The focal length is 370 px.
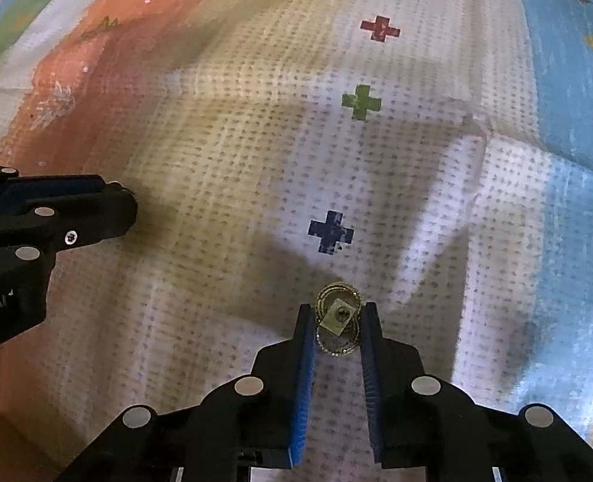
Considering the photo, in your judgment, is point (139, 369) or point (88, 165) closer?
point (139, 369)

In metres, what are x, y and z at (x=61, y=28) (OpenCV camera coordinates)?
(-0.192, -0.162, 0.208)

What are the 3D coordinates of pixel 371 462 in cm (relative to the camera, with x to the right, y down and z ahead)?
(2.3, 7.5, 10.5)

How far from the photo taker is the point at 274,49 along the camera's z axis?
0.535 feet

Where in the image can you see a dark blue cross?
(331, 230)

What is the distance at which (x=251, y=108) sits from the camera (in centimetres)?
15.6

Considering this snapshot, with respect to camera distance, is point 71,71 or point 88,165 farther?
point 71,71

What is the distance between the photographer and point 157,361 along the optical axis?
129 mm

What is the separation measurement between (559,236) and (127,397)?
18.4 centimetres

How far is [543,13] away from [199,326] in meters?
0.266

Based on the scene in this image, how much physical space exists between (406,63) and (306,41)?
0.167 ft

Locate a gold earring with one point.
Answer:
(339, 316)

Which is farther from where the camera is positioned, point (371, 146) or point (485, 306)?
point (371, 146)

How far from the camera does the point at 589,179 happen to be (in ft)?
0.396

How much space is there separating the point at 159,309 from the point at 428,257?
0.104m

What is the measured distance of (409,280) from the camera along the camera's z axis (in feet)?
0.406

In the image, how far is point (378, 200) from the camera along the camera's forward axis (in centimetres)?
13.4

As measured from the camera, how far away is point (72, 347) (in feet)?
0.443

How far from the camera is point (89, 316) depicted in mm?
139
